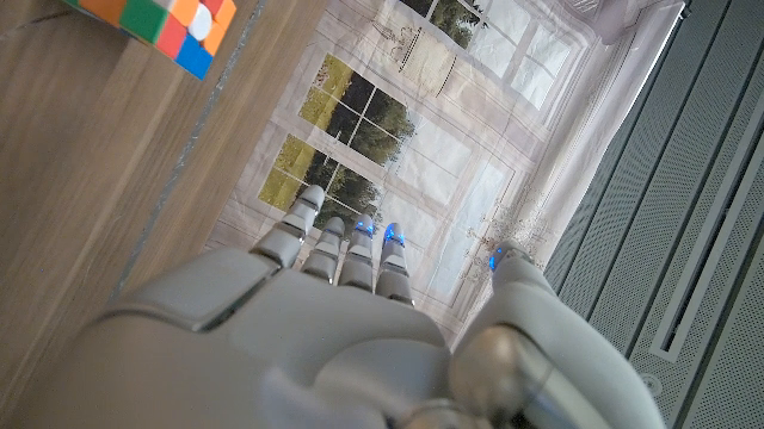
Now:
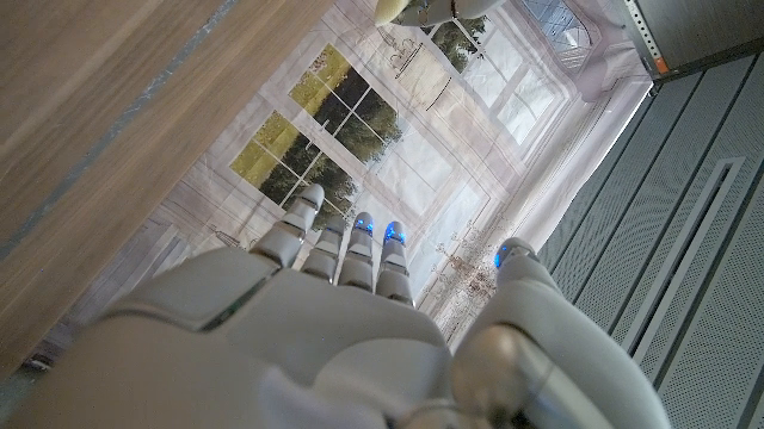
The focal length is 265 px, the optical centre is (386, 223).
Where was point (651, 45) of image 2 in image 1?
out of view
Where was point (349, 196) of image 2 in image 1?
[372, 200]
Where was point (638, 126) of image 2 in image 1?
[669, 49]
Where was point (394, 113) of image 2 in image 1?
[404, 108]
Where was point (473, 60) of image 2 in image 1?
[477, 31]
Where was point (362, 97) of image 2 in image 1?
[369, 99]
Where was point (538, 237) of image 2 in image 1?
[570, 203]
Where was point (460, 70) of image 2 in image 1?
[464, 46]
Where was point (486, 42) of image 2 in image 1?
[488, 8]
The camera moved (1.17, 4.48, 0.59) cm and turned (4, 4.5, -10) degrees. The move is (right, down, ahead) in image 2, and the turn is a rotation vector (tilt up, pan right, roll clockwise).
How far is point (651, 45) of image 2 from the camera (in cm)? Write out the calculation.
Match in image 1: out of view, so can't triangulate
Depth by eye ≈ 177.5 cm
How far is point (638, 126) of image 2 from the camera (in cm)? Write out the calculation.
Match in image 1: (669, 49)
Lens distortion: small, but non-square pixels can throw off triangulation
Depth by eye ≈ 170.5 cm
